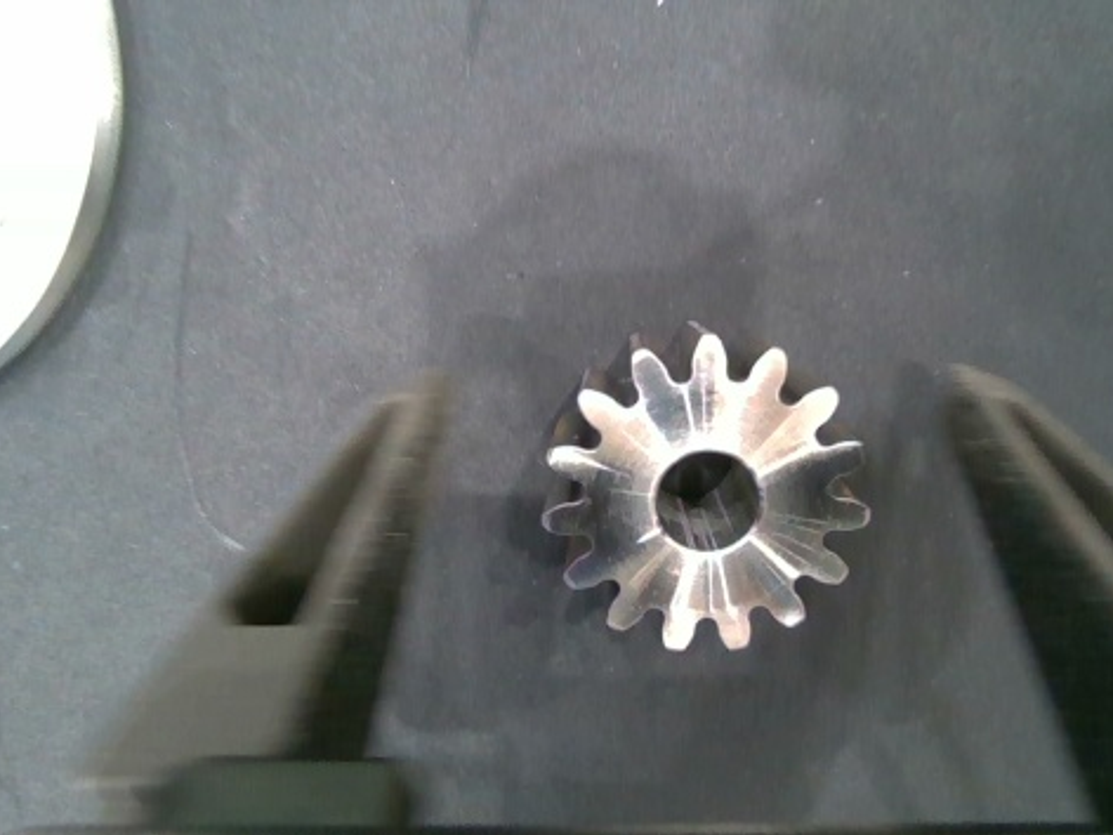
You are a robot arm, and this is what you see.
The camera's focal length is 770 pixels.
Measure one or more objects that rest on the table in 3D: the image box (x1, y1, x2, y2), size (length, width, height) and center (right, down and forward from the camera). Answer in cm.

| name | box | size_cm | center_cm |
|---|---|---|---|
| silver metal gear | [542, 326, 868, 651] | [4.6, 4.5, 3.1] | [2.3, 0.9, 12.6] |

